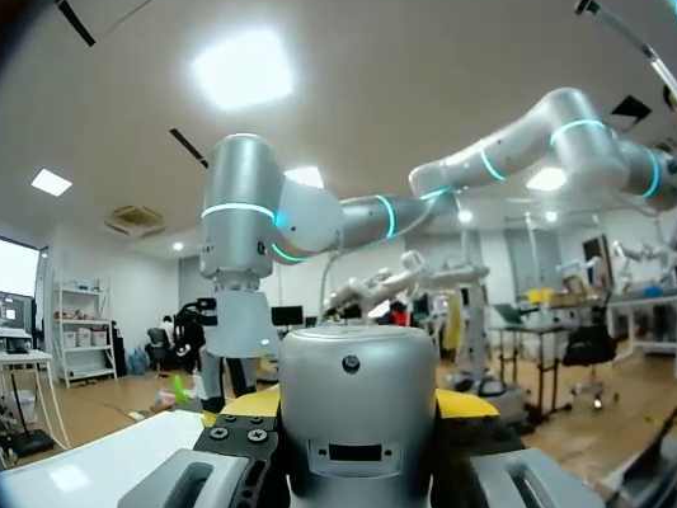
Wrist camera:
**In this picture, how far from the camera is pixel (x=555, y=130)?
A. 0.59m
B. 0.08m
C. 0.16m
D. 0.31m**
D.

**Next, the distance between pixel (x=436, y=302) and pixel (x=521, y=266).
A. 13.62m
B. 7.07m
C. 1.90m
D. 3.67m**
C.

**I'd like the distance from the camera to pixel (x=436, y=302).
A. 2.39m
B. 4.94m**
B.

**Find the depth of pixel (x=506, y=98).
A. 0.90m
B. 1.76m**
B.

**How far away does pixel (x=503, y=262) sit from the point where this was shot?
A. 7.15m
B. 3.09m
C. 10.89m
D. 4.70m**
D.

